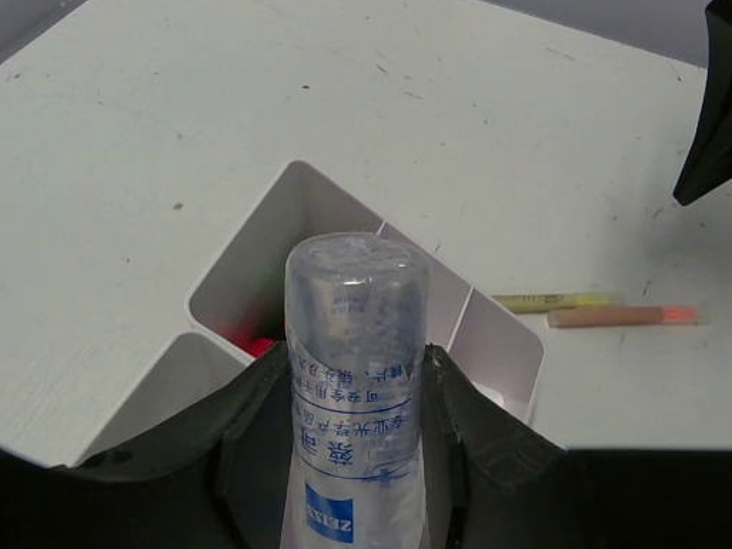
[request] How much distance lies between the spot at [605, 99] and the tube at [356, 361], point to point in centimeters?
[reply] 49.7 centimetres
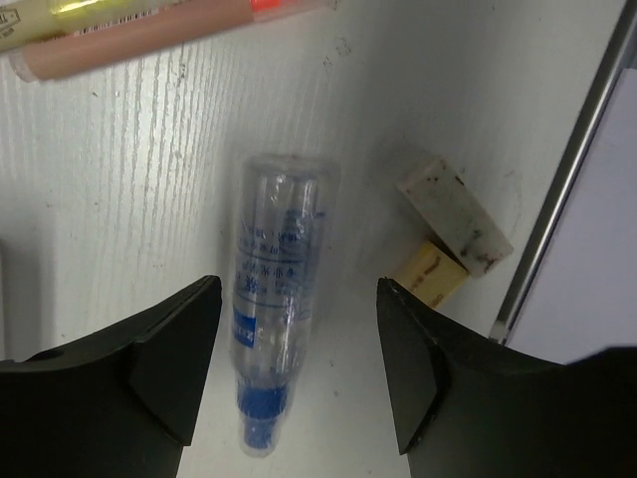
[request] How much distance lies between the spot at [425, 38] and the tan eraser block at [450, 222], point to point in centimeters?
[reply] 7.0 centimetres
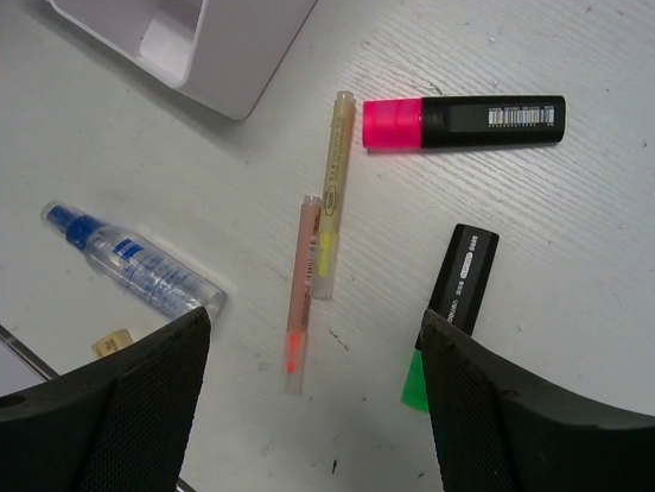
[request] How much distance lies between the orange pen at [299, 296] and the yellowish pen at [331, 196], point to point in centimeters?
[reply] 6.2 centimetres
